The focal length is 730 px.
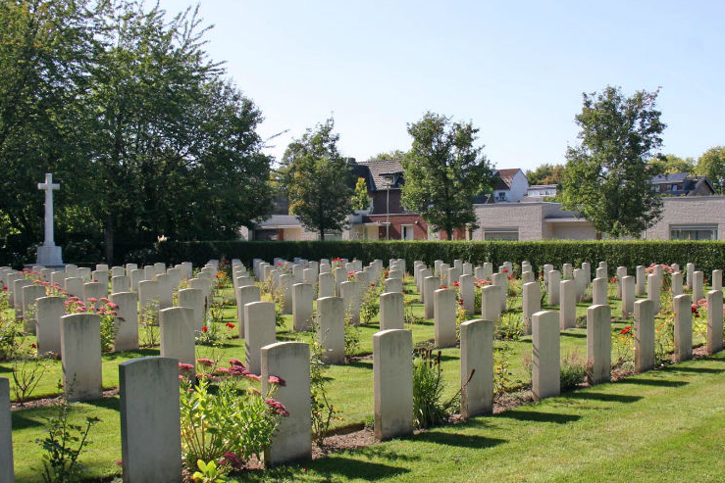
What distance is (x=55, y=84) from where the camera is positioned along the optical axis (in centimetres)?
3361

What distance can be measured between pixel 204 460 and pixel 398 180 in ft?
183

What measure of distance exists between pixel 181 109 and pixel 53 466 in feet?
113

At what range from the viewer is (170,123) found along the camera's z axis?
38242mm

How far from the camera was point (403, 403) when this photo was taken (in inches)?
275

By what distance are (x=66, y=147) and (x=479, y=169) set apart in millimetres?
19188

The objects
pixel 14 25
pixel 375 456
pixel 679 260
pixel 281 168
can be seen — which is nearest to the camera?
pixel 375 456

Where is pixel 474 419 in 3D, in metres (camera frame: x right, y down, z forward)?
(1.16, 1.85, 7.56)

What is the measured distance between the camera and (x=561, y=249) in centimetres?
2843

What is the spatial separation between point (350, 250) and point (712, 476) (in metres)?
29.6

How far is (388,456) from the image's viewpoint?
20.7ft

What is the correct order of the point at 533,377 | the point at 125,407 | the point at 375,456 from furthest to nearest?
the point at 533,377, the point at 375,456, the point at 125,407

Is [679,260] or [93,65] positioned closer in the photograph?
[679,260]

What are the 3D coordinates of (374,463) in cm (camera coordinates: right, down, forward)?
(10, 187, 610)

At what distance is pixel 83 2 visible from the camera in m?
35.0

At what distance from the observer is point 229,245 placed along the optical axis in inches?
1487

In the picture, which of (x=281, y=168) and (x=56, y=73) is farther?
(x=281, y=168)

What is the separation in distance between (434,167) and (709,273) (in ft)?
48.4

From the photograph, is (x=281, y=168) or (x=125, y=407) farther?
(x=281, y=168)

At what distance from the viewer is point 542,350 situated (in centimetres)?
843

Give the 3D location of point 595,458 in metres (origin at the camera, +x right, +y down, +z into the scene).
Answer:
(1.99, 1.84, 6.20)

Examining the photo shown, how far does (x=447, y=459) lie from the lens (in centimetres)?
620

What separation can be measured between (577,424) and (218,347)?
662 centimetres
